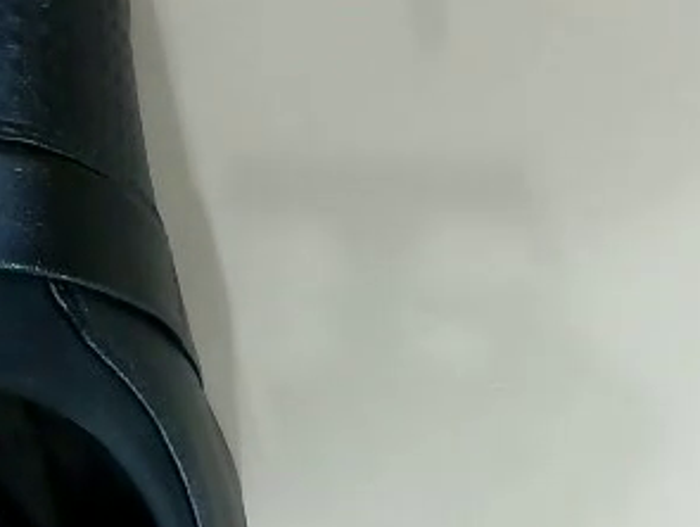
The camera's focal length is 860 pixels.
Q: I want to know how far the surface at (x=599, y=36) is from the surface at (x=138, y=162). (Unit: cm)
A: That's roughly 12.8 cm.
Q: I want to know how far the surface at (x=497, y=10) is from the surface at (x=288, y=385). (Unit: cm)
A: That's roughly 11.7 cm.
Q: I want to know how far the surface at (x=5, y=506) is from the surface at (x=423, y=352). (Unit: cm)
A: That's roughly 12.7 cm.
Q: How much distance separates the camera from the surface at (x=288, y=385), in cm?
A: Somewhere near 24.1 cm.
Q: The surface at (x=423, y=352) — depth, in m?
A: Approximately 0.243 m.
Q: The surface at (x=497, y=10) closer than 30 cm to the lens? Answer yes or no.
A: Yes
